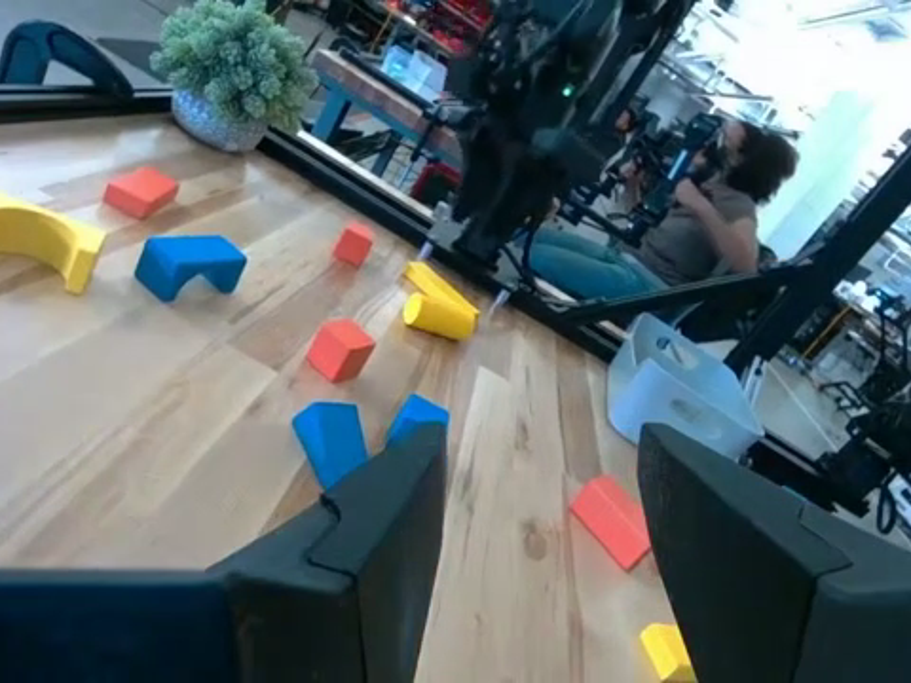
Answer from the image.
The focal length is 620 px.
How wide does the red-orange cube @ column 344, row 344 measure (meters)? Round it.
0.04m.

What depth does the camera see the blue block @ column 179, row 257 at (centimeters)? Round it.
39cm.

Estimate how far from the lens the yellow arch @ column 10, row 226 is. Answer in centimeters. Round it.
34cm.

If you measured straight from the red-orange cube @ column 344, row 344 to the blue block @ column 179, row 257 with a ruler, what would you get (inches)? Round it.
5in.

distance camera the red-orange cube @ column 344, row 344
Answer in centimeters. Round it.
41cm.

